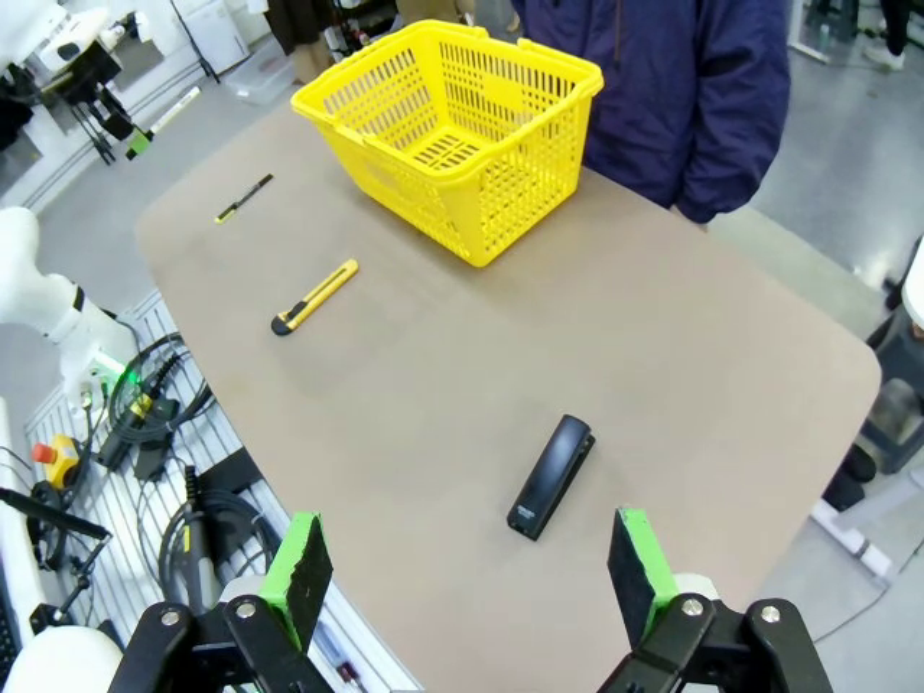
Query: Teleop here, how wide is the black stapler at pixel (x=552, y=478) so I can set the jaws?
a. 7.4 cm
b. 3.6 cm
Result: b
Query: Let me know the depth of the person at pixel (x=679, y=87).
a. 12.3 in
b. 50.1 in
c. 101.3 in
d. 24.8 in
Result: d
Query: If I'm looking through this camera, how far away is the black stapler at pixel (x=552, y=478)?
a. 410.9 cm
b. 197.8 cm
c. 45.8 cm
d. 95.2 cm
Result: c
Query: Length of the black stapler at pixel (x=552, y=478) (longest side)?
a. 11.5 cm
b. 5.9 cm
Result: a
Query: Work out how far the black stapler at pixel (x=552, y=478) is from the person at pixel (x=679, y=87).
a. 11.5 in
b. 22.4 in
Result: b
